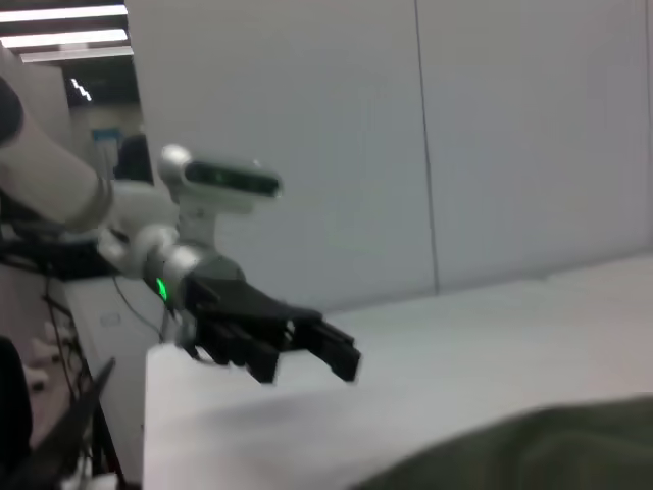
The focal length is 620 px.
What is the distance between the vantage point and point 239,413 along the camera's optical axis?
0.601 m

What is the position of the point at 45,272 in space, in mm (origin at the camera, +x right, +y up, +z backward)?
(-764, -65, -1658)

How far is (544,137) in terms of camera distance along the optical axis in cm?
97.2

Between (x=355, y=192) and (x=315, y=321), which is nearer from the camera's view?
(x=315, y=321)

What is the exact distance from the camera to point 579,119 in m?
0.979

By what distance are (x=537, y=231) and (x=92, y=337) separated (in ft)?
4.035

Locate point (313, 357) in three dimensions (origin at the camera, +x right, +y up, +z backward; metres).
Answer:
(-0.023, -0.132, -0.738)

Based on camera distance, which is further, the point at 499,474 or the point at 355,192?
the point at 355,192

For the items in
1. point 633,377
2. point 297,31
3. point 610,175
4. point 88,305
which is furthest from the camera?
point 88,305

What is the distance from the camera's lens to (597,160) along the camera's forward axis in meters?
0.999

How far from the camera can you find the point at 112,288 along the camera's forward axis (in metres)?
1.672

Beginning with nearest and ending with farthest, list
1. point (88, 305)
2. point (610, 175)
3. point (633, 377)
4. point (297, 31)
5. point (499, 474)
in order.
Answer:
point (499, 474) → point (633, 377) → point (297, 31) → point (610, 175) → point (88, 305)

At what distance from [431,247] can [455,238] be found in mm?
42

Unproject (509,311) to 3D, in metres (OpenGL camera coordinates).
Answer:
(0.232, -0.085, -0.817)

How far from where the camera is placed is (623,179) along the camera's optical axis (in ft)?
3.329

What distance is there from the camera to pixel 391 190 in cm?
93.6

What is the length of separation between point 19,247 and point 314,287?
1.070 m

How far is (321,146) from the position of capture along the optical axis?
900mm

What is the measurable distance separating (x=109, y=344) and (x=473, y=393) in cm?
135.9

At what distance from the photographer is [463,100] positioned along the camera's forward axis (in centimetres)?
93.5

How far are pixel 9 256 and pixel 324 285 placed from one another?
43.30 inches

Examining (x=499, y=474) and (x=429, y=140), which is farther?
(x=429, y=140)

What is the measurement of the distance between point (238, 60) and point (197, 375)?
1.395ft
